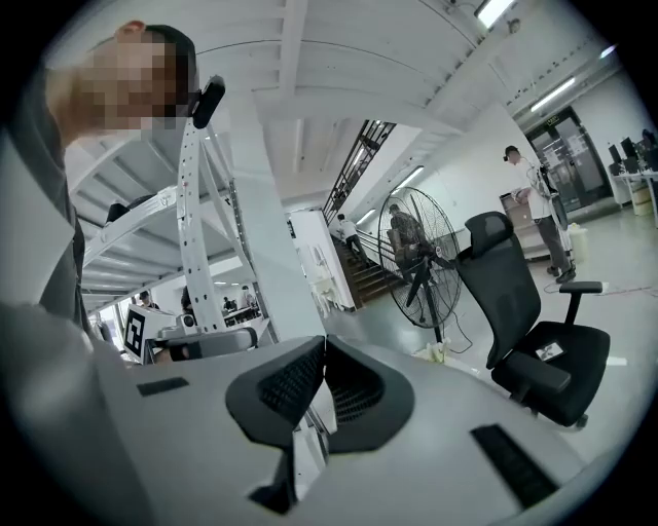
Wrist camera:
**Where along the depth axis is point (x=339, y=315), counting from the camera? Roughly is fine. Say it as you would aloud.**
two hundred ninety-four centimetres

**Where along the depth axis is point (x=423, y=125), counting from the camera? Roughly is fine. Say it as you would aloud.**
one hundred sixty-seven centimetres

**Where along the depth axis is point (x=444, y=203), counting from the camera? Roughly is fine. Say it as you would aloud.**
three hundred ten centimetres

